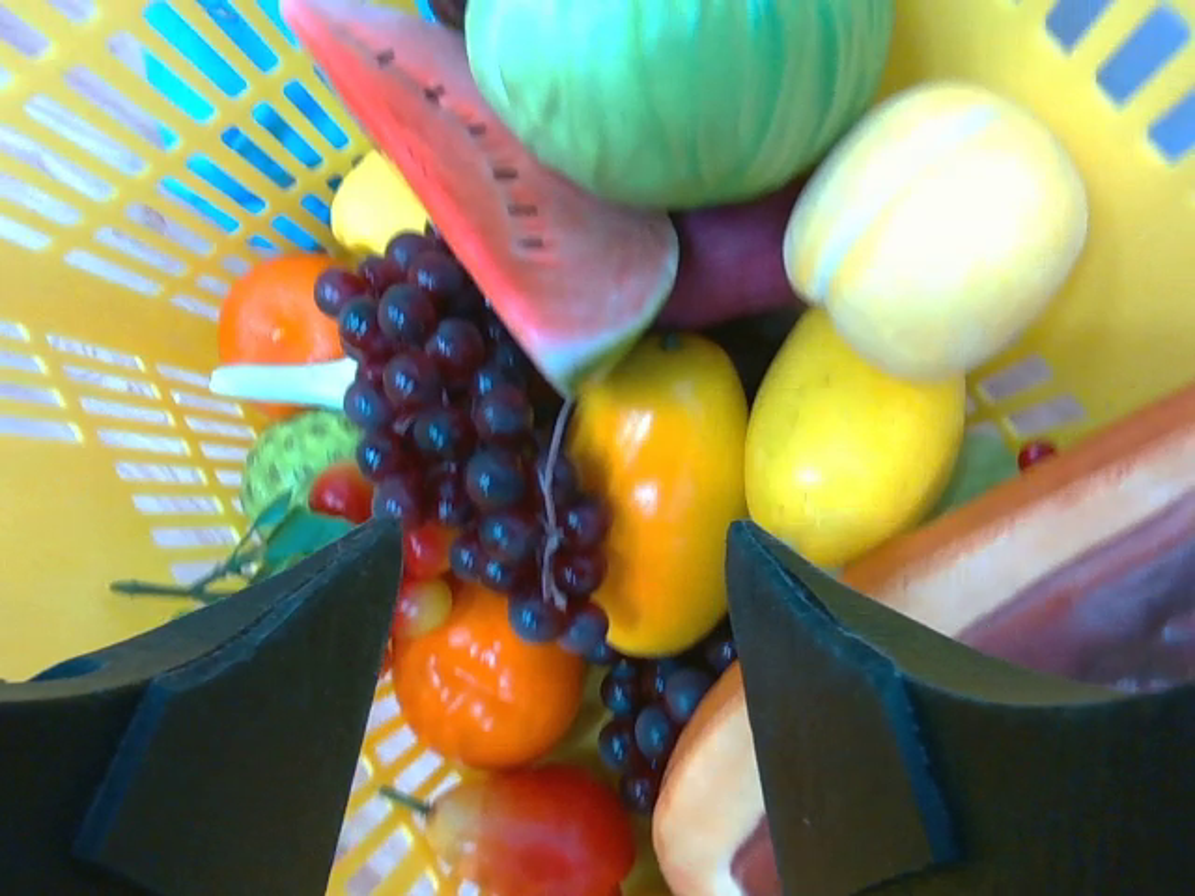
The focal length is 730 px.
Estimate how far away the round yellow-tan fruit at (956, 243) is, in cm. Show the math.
Real span ≈ 6.0 cm
Endpoints: (843, 139), (1035, 316)
Span in the image = √((1035 − 843)² + (316 − 139)²) = 261 px
Distance = focal length × real span / span in the image = 730 × 6.0 / 261 = 16.8 cm
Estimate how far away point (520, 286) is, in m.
0.173
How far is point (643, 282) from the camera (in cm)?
19.3
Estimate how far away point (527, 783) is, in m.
0.282
